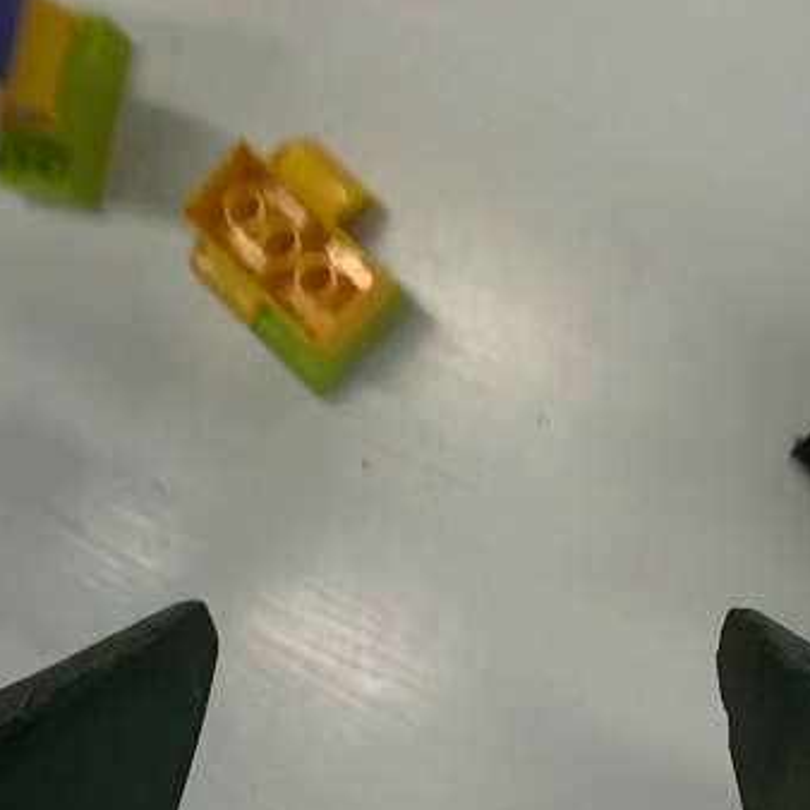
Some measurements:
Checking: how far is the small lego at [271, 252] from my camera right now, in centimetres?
29.2 cm
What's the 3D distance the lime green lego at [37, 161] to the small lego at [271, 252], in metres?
0.097 m
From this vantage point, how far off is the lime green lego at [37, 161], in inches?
12.5 in
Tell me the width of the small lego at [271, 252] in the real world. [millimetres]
70 mm
